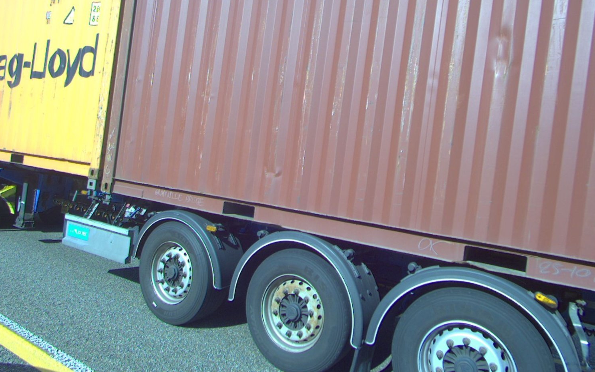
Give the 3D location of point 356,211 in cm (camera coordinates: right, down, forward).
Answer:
(44, 18, 294)

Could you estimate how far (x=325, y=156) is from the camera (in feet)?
10.2

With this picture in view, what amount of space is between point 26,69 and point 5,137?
105 cm

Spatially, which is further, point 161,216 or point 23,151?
point 23,151

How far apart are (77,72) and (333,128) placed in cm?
360

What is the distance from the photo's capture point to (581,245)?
87.9 inches

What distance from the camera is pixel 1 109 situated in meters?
5.91

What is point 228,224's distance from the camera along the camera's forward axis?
383cm

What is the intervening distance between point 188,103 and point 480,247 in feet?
9.39

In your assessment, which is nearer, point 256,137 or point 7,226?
point 256,137

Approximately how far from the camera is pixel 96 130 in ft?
15.2

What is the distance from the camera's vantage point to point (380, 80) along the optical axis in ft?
9.39

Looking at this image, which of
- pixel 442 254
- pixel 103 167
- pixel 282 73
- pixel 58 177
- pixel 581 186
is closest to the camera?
pixel 581 186

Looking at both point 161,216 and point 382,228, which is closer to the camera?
point 382,228

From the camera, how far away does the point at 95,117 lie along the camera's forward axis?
466 centimetres

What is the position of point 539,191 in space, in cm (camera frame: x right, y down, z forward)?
(145, 3, 236)

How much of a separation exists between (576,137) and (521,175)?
0.35 m

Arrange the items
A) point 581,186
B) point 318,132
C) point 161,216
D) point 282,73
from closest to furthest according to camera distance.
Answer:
point 581,186
point 318,132
point 282,73
point 161,216

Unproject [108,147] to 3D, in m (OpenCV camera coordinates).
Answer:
(-2.17, -0.42, 4.53)

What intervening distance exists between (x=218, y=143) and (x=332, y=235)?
4.49 ft

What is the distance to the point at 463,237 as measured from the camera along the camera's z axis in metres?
2.66

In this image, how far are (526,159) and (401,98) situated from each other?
894mm

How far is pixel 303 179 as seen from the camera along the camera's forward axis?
3178 millimetres
